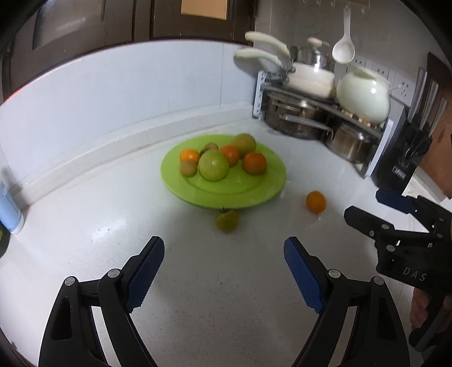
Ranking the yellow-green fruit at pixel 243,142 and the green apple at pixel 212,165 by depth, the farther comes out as the yellow-green fruit.
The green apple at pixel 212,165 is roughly 0.047 meters across.
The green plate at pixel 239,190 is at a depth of 0.275 meters.
